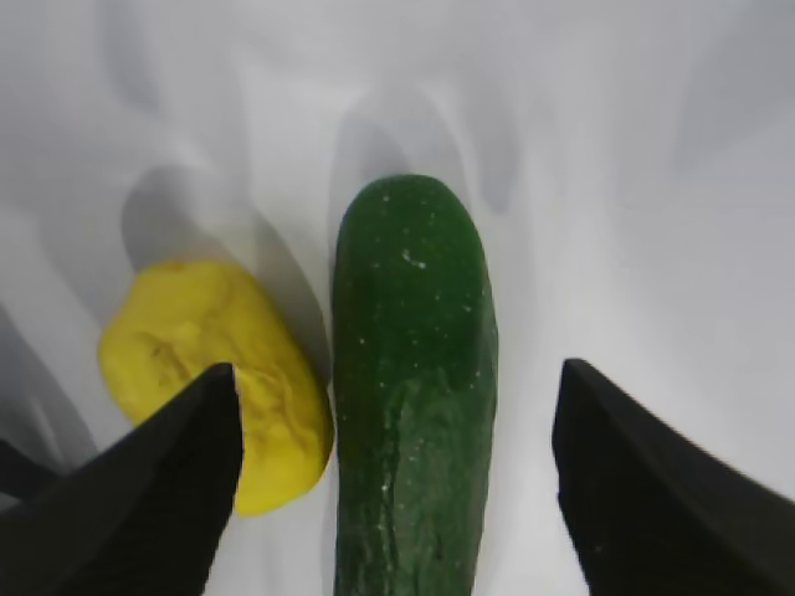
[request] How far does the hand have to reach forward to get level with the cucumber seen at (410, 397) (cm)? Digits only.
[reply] 1.1
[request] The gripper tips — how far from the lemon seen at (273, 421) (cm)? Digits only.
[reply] 3.9
